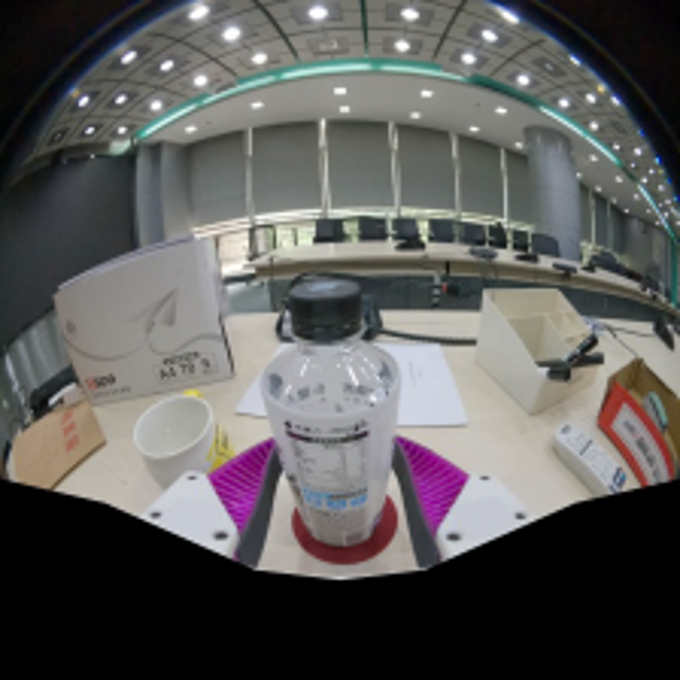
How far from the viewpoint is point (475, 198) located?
462.2 centimetres

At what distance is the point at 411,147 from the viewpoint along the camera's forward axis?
410.3 cm

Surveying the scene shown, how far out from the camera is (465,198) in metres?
4.620

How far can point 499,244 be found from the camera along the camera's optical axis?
480.4cm

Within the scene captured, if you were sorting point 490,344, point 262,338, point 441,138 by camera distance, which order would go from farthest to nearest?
point 441,138, point 262,338, point 490,344

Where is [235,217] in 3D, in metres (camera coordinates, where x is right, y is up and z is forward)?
(-2.013, 2.298, 4.356)

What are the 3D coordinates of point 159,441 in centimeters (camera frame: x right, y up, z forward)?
(-17.6, -10.0, 19.6)

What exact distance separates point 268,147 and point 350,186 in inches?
70.40

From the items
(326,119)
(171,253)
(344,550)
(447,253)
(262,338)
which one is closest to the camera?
(344,550)

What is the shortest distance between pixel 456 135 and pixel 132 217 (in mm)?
6393

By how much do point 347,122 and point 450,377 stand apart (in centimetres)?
539.6

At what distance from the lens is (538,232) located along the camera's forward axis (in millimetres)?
3304

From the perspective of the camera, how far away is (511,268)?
147.7 cm

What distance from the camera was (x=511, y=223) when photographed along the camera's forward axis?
4.849 metres

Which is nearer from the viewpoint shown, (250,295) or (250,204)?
(250,295)

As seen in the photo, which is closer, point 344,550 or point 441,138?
point 344,550

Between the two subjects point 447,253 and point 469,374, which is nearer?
point 469,374

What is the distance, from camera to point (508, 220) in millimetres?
4819

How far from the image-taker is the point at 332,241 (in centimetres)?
435.9

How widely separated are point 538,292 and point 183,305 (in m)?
0.585

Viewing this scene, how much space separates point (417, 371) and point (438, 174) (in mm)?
5558

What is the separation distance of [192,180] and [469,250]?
5083 mm

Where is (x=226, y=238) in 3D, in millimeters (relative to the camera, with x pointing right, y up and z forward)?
(-2204, 1913, 4469)
